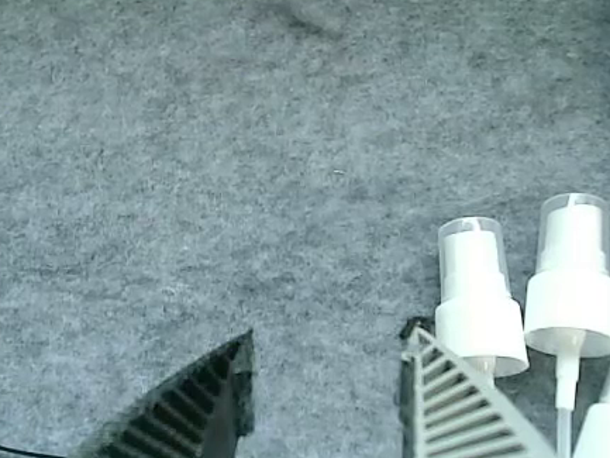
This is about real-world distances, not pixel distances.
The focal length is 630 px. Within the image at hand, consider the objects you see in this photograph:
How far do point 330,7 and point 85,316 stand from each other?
0.472 ft

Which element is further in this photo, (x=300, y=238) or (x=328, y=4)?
(x=328, y=4)

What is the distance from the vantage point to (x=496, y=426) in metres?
0.100

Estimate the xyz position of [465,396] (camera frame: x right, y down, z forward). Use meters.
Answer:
(0.027, 0.028, 0.108)

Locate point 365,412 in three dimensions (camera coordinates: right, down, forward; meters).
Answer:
(0.017, 0.051, 0.176)

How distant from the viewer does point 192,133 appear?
22.8 centimetres

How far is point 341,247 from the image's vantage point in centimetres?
20.0

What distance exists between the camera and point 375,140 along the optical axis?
0.708 ft

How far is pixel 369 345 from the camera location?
0.607ft

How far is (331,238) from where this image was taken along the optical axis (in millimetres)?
202

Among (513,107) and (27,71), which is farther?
(27,71)

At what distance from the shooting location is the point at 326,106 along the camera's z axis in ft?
0.738

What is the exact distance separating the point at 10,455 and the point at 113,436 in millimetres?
110

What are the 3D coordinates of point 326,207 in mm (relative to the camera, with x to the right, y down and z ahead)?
(7, -7, 207)

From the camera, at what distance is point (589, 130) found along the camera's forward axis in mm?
207

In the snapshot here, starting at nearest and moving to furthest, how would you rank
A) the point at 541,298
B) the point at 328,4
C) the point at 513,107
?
the point at 541,298
the point at 513,107
the point at 328,4

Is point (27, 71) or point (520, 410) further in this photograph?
point (27, 71)

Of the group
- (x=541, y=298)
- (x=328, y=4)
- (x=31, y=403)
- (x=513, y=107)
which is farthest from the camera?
(x=328, y=4)

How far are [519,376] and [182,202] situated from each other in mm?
118

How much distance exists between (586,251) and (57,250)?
0.164 metres

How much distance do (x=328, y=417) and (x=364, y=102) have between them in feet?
0.354

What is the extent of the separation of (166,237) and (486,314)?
10.4cm

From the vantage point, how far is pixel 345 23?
24.0 cm
